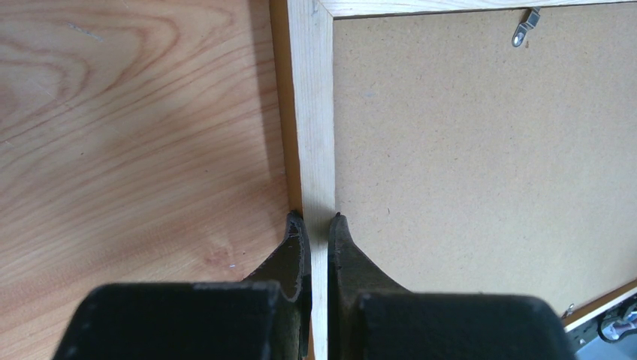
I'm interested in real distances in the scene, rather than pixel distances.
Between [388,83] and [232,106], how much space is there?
0.223 feet

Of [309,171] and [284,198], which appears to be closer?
[309,171]

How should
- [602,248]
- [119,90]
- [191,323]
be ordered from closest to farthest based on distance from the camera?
[191,323] < [119,90] < [602,248]

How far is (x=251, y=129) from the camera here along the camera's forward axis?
130 mm

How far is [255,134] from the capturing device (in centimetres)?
13.2

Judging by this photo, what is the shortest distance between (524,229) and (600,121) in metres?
0.088

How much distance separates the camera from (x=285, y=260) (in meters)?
0.091

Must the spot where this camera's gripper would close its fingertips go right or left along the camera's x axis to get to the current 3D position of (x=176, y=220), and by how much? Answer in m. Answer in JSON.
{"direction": "left", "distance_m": 0.060}

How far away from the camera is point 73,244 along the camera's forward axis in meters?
0.121

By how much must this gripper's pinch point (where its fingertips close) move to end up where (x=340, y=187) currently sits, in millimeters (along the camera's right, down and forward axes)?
(9, -15, 6)

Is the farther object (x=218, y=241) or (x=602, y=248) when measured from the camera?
(x=602, y=248)

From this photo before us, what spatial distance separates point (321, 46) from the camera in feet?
0.385

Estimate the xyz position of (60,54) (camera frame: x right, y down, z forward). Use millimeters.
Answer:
(-79, -39, 96)

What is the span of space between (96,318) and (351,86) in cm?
12.2

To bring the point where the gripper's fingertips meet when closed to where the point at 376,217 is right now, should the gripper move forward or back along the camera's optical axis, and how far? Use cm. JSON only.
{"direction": "forward", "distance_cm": 2.3}

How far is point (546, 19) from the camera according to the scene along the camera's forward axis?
0.530 ft

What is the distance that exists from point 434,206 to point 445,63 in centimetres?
7.9

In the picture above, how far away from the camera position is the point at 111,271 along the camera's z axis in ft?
0.434

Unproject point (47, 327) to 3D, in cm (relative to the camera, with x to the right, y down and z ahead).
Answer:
(-11.3, 5.9, 13.1)

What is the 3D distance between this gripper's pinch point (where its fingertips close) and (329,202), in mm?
13

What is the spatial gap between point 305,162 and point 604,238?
334 millimetres

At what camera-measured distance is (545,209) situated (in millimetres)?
239

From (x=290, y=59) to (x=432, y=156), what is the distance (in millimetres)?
94

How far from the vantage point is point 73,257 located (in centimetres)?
12.3

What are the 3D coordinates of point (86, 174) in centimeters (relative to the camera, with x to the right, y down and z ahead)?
(-8.4, -0.3, 11.3)

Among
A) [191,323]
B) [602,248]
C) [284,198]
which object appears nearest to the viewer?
[191,323]

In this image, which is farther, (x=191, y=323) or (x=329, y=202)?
(x=329, y=202)
